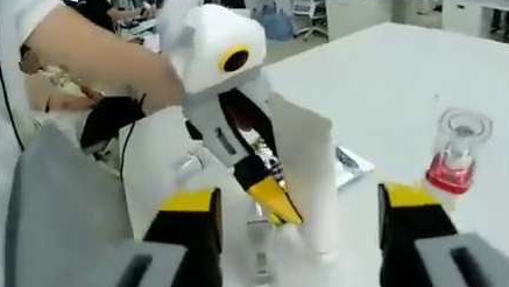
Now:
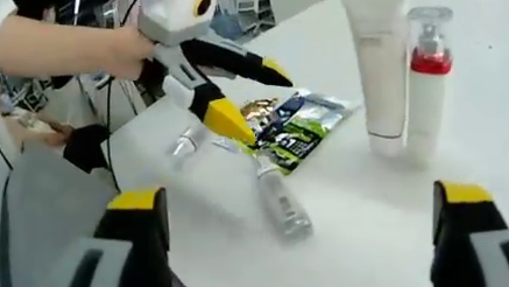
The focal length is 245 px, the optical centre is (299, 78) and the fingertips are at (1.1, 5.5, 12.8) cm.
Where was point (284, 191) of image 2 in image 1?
[265, 247]
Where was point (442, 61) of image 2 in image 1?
[461, 180]
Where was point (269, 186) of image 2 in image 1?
[252, 238]
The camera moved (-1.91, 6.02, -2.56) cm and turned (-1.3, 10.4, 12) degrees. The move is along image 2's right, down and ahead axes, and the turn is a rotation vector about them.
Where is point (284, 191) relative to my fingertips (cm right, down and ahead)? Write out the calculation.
Match in image 1: (265, 247)
Lens distortion: too large to triangulate
Depth by eye ≈ 22.6 cm
Right of the camera ≈ -1.5 cm
Down from the camera ≈ 11.2 cm
From the fingertips = (right, down, depth) - fingertips = (-1.5, 11.2, 22.6) - (1.1, 5.5, 12.8) = (-2.6, 5.7, 9.8) cm
Is that point where the fingertips would close? no
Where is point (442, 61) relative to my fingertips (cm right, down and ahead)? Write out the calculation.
Match in image 1: (461, 180)
Lens distortion: too large to triangulate
Depth by eye ≈ 17.9 cm
Right of the camera ≈ 11.9 cm
Down from the camera ≈ -1.5 cm
From the fingertips = (right, down, depth) - fingertips = (11.9, -1.5, 17.9) - (1.1, 5.5, 12.8) = (10.8, -7.0, 5.1) cm
Is that point where the fingertips would close? no
